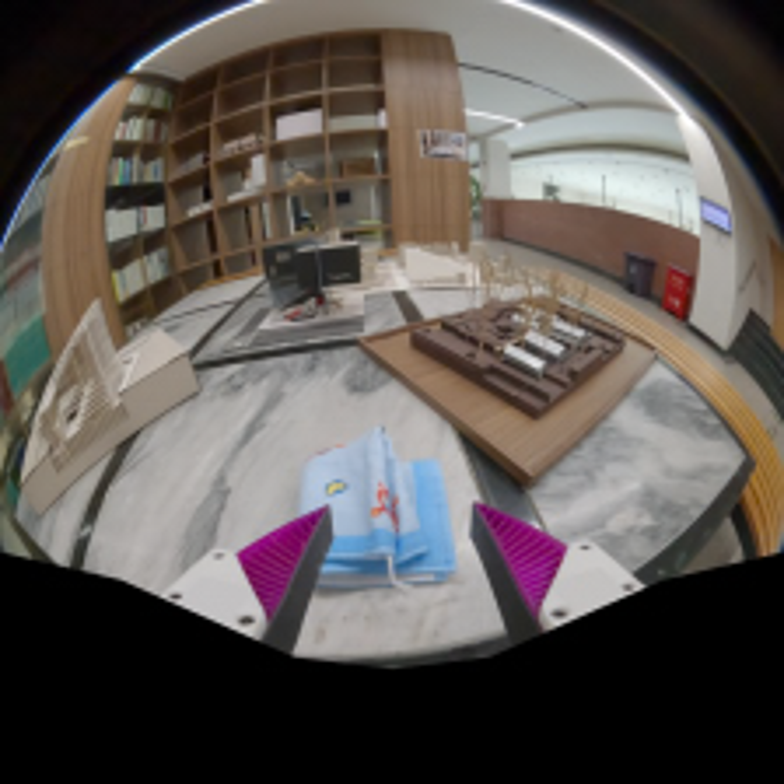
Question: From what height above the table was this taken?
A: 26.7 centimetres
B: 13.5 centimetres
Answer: A

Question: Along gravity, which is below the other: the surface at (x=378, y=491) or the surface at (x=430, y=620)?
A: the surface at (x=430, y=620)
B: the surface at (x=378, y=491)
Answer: A

